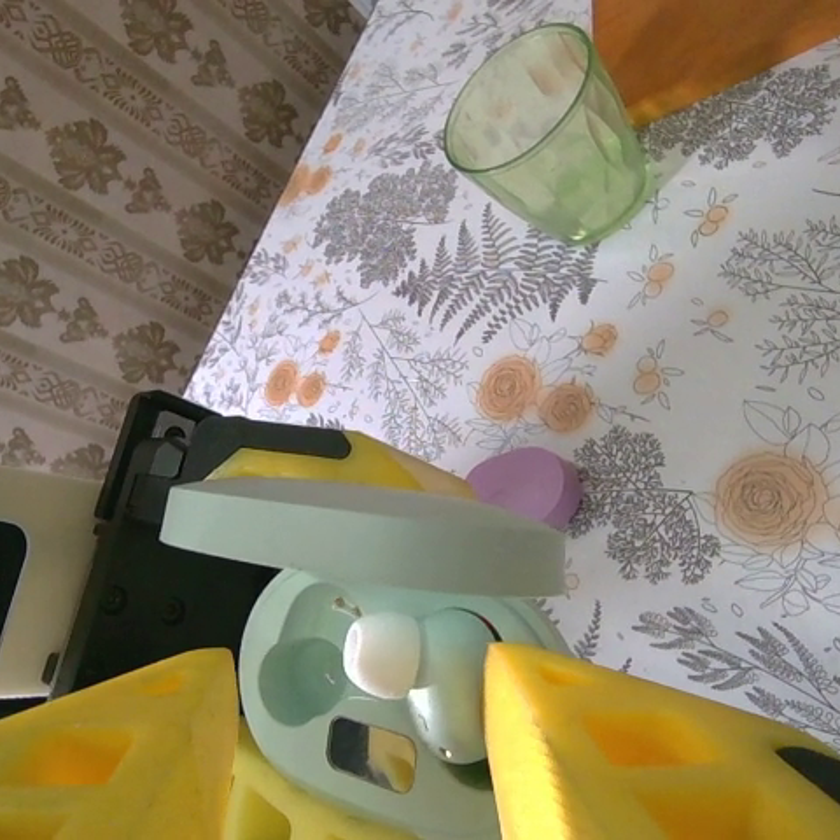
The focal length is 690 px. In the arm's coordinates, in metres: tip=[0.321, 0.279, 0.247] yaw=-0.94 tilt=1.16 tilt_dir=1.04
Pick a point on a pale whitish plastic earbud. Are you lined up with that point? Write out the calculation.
Pale whitish plastic earbud: pixel (426, 660)
Going straight down, the gripper lands at: (427, 693)
Error right in the image ≈ 0.000 m
Error up in the image ≈ 0.005 m
Image right, in the arm's axes = (cos(yaw), sin(yaw)) = (cos(-0.94), sin(-0.94)) = (0.590, -0.808)
Image up, in the arm's axes = (-sin(yaw), cos(yaw)) = (0.808, 0.590)
Move = error right * image right + error up * image up = 0.000 * (0.590, -0.808) + 0.005 * (0.808, 0.590) = (0.004, 0.003) m
Target = tip + move = (0.321, 0.279) + (0.004, 0.003) = (0.325, 0.282) m
Distance to move = sqrt(0.004^2 + 0.003^2) = 0.005 m
Lined up (within 0.02 m)? 0.005 < 0.02, so yes
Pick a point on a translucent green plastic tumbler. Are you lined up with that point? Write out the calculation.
Translucent green plastic tumbler: pixel (581, 170)
Going straight down, the gripper lands at: (427, 693)
Error right in the image ≈ 0.003 m
Error up in the image ≈ 0.257 m
Image right, in the arm's axes = (cos(yaw), sin(yaw)) = (cos(-0.94), sin(-0.94)) = (0.590, -0.808)
Image up, in the arm's axes = (-sin(yaw), cos(yaw)) = (0.808, 0.590)
Move = error right * image right + error up * image up = 0.003 * (0.590, -0.808) + 0.257 * (0.808, 0.590) = (0.209, 0.149) m
Target = tip + move = (0.321, 0.279) + (0.209, 0.149) = (0.530, 0.428) m
Distance to move = sqrt(0.209^2 + 0.149^2) = 0.257 m
Lined up (within 0.02 m)? 0.257 >= 0.02, so no
